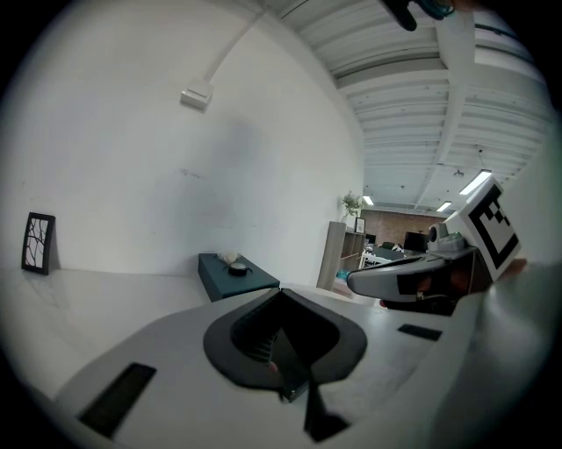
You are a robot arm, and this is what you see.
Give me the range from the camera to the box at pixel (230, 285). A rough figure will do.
0.25 m from the camera.
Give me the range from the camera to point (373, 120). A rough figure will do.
1.29 m from the camera.
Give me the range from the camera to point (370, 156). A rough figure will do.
2.06 m from the camera.
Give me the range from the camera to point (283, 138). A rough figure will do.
0.55 m from the camera.
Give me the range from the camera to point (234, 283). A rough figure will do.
0.26 m from the camera.
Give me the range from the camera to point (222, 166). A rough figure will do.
0.40 m from the camera.
